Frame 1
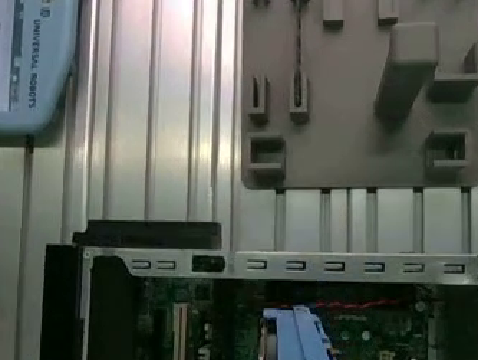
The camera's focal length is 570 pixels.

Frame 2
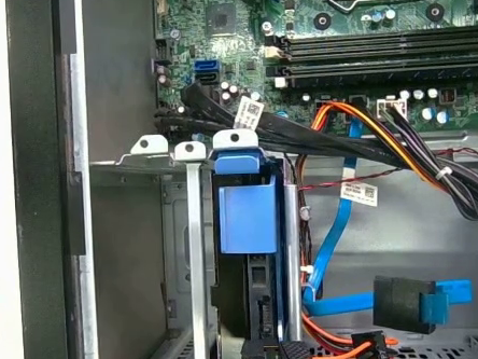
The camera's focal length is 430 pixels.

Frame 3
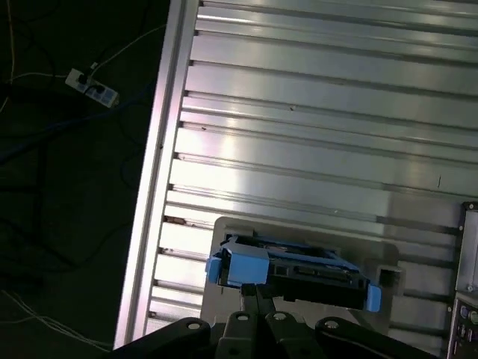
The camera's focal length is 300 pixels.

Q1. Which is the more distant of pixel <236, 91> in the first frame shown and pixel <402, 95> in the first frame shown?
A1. pixel <236, 91> in the first frame shown

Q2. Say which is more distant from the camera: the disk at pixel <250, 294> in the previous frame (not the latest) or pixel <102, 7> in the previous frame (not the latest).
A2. pixel <102, 7> in the previous frame (not the latest)

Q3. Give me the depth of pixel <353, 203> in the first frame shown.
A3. 19.4 inches

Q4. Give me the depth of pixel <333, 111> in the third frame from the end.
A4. 19.9 inches

